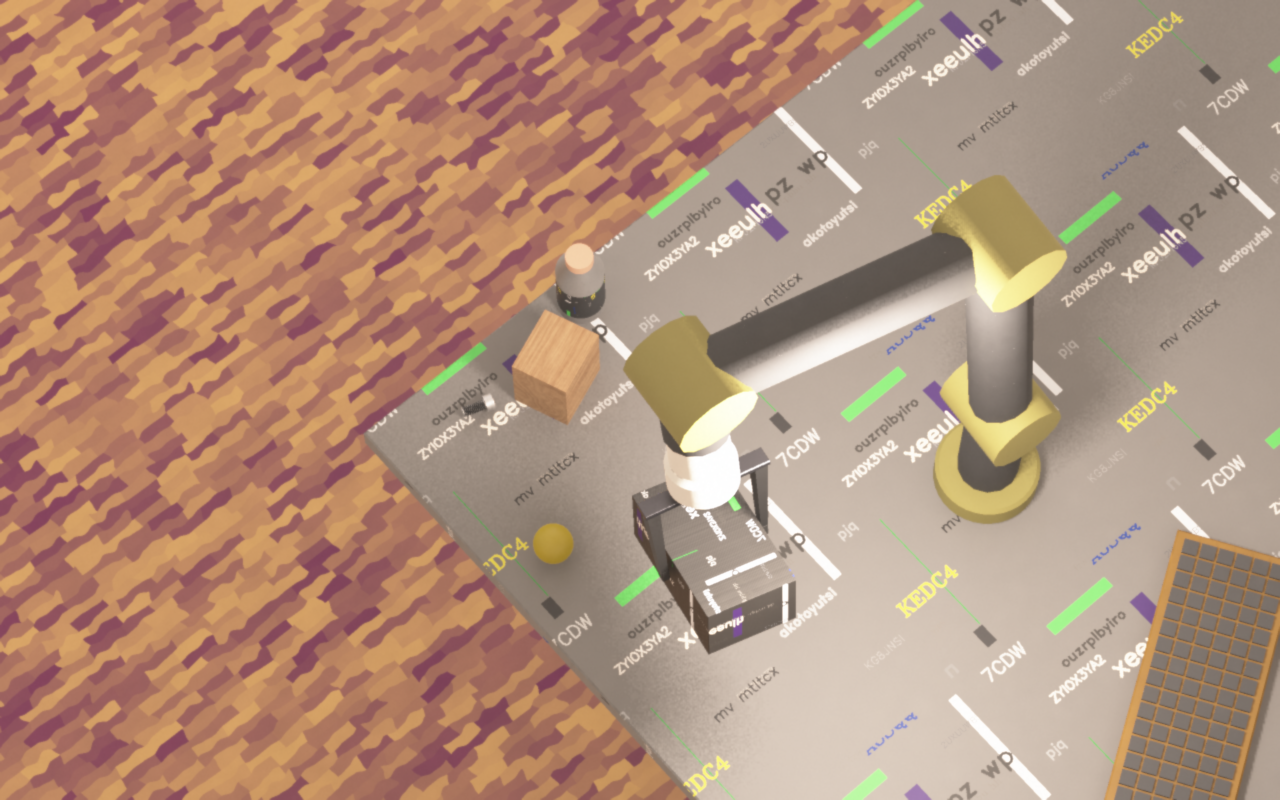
Prompt: From where this photo was taken, how far away is the bolt at 480,405?
A: 201 cm
B: 407 cm
Response: B

Prompt: How far are the bottle at 580,284 and the block at 556,367 from each other?
A: 16 cm
B: 25 cm
C: 6 cm
D: 10 cm
Response: D

Prompt: the box at 721,570 or the surface at 808,29 nearer to camera
A: the box at 721,570
B: the surface at 808,29
Response: A

